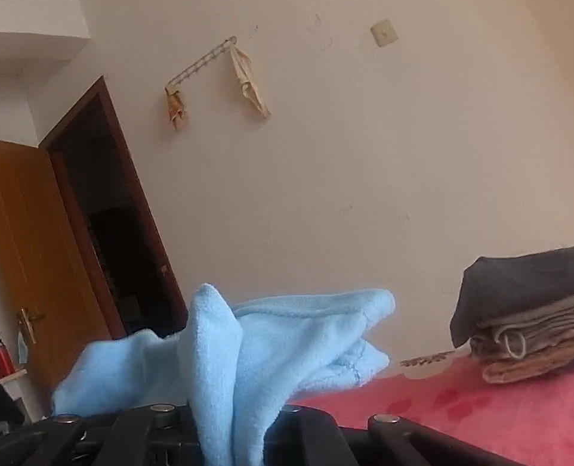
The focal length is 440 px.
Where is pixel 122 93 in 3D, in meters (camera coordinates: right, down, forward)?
(-0.835, -0.747, 2.131)

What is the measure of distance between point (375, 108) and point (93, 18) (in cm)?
168.3

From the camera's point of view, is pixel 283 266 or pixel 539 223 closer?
pixel 539 223

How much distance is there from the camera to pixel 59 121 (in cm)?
246.6

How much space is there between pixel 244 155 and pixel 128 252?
4.242ft

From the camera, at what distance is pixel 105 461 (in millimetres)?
64

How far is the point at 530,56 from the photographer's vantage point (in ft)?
4.000

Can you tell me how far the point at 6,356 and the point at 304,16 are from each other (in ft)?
7.038

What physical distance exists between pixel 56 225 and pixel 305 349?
8.960 feet

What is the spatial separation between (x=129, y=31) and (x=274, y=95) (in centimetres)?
94.1

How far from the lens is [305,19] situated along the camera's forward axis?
1.572m

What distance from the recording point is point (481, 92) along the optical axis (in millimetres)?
1332

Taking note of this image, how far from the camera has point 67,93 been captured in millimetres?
2372

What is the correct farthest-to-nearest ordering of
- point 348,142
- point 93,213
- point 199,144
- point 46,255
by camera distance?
1. point 93,213
2. point 46,255
3. point 199,144
4. point 348,142

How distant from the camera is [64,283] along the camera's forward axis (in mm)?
2356

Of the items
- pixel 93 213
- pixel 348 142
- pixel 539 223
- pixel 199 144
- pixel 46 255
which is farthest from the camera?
pixel 93 213

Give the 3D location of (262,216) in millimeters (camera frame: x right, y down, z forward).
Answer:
(-100, -69, 1853)

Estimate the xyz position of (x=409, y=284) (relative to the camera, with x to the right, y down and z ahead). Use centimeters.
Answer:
(45.2, 18.1, 159.1)

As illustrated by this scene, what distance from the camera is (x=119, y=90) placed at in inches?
84.08

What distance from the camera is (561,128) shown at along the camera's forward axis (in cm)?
122.1

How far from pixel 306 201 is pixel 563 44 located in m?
1.141

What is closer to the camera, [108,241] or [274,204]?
[274,204]

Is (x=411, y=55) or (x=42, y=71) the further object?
(x=42, y=71)
